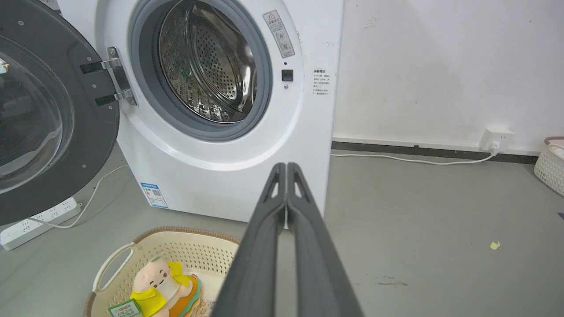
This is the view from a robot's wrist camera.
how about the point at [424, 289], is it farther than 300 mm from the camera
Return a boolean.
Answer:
true
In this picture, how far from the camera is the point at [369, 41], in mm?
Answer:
803 mm
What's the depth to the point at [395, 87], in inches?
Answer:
34.1 in
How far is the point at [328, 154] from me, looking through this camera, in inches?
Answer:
19.0 in
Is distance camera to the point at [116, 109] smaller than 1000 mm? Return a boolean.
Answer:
true
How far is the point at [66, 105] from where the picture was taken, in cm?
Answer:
42.5 cm
